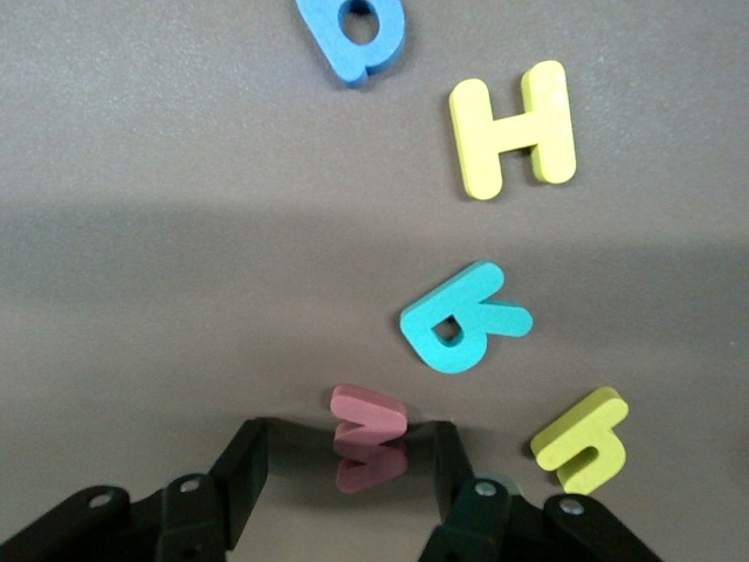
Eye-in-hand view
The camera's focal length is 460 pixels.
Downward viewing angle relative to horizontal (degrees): 77
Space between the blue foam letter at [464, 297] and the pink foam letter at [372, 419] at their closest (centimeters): 1.7
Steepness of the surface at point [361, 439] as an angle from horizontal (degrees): 3
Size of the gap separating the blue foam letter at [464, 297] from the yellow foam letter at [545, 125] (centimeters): 1.7
